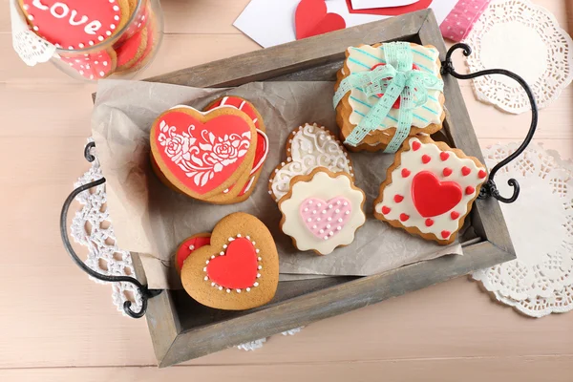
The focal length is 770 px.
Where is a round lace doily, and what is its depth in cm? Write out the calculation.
Location: (106, 246)
Edges: (74, 187), (253, 350)
Span in the image = √((253 - 74)² + (350 - 187)²) = 242 px
Actual span ≈ 20.2 cm
Depth = focal length · actual span / span in the image = 770 · 20.2 / 242 = 64.3 cm
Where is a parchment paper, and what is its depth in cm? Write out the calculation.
Location: (183, 215)
Edges: (97, 146), (458, 246)
Span in the image = √((458 - 97)² + (246 - 146)²) = 375 px
Actual span ≈ 30.6 cm
Depth = focal length · actual span / span in the image = 770 · 30.6 / 375 = 62.8 cm
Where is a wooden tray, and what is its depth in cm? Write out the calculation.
Location: (321, 294)
Edges: (166, 366), (435, 22)
Span in the image = √((435 - 166)² + (366 - 22)²) = 437 px
Actual span ≈ 34.8 cm
Depth = focal length · actual span / span in the image = 770 · 34.8 / 437 = 61.3 cm
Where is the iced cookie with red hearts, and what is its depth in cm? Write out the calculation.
Location: (430, 189)
Edges: (385, 221), (475, 158)
Span in the image = √((475 - 385)² + (221 - 158)²) = 110 px
Actual span ≈ 8.8 cm
Depth = focal length · actual span / span in the image = 770 · 8.8 / 110 = 61.6 cm
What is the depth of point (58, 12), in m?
0.570
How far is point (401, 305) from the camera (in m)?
0.659
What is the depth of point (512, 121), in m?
0.686
